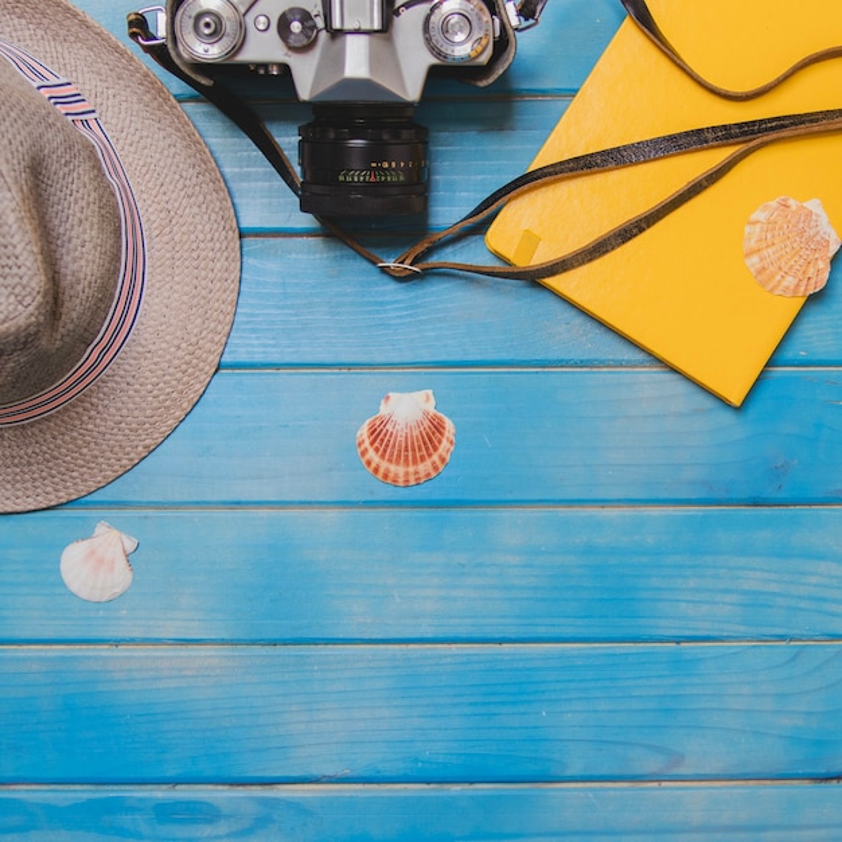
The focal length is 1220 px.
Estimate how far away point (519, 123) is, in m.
0.623
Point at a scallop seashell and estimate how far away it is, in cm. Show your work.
Pixel: (790, 246)
Edge pixels: (784, 197), (795, 295)
Apparent size = √((795 - 784)² + (295 - 197)²) = 99 px
Real size ≈ 5.0 cm
Depth = focal length × real size / apparent size = 1220 × 5.0 / 99 = 61.6 cm
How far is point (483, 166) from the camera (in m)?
0.626
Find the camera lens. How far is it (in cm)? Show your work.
Pixel: (363, 162)
Edge pixels: (300, 160), (427, 164)
Apparent size = √((427 - 300)² + (164 - 160)²) = 127 px
Real size ≈ 6.0 cm
Depth = focal length × real size / apparent size = 1220 × 6.0 / 127 = 57.6 cm
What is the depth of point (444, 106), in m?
0.622
